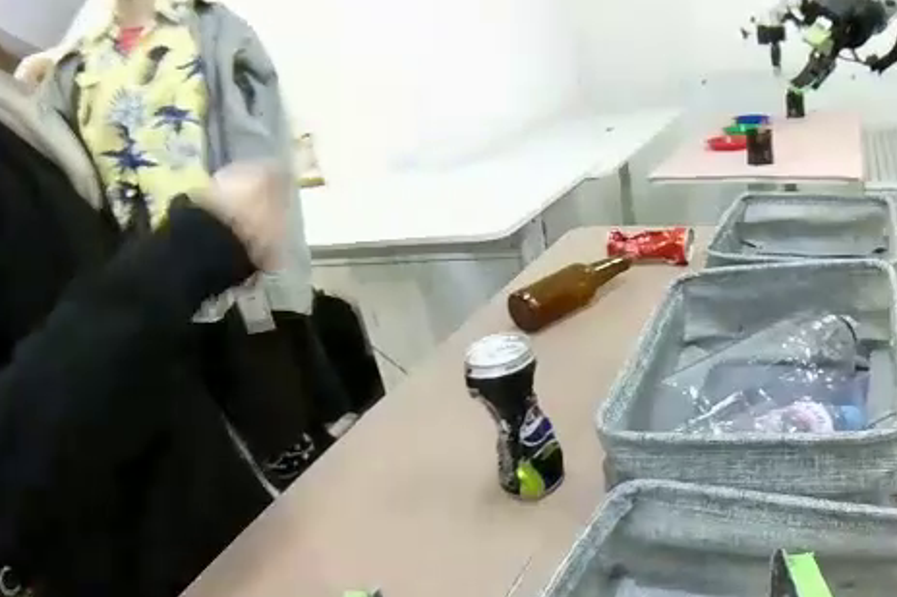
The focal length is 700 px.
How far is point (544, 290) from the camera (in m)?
0.845
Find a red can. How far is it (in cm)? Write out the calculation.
Location: (648, 242)
Edge pixels: (607, 246), (689, 246)
Size in the image = 689 - 607 = 82 px
True size: about 11.7 cm
Depth = focal length * true size / size in the image = 700 * 11.7 / 82 = 99.9 cm
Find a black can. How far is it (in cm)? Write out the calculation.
Location: (515, 414)
Edge pixels: (490, 335), (536, 496)
Size in the image = sqrt((536 - 490)^2 + (496 - 335)^2) = 167 px
True size: about 13.6 cm
Depth = focal length * true size / size in the image = 700 * 13.6 / 167 = 57.0 cm
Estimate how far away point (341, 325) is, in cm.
221.9
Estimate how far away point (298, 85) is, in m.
1.900
